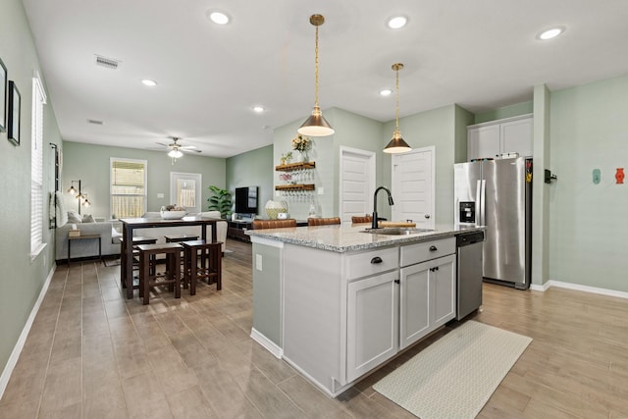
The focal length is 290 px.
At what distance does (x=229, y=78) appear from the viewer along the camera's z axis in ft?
12.4

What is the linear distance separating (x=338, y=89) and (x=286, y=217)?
2.49m

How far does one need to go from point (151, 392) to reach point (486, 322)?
285cm

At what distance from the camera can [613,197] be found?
12.1ft

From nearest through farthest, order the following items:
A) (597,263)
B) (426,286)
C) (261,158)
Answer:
1. (426,286)
2. (597,263)
3. (261,158)

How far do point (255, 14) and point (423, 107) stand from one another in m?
3.27

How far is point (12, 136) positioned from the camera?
201cm

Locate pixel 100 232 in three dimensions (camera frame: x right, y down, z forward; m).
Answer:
(-4.03, 0.43, 5.54)

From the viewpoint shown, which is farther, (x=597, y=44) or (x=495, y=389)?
(x=597, y=44)

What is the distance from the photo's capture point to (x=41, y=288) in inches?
134

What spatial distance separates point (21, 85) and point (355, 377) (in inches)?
133

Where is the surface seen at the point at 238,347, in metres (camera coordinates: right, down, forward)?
(-0.59, 1.09, 2.30)

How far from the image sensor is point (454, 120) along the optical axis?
464cm

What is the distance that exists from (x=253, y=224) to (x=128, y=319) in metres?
1.57

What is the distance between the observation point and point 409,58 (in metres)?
3.22

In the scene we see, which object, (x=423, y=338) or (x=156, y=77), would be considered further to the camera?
(x=156, y=77)

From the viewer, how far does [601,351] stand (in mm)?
2268

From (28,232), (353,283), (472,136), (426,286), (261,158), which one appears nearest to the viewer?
(353,283)

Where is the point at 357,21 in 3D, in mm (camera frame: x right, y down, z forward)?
(381, -1644, 2557)

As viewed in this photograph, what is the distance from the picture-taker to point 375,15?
2.48m

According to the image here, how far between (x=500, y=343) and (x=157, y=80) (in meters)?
4.75

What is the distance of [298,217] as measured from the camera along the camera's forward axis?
5.54 m

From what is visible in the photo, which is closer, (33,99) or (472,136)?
(33,99)
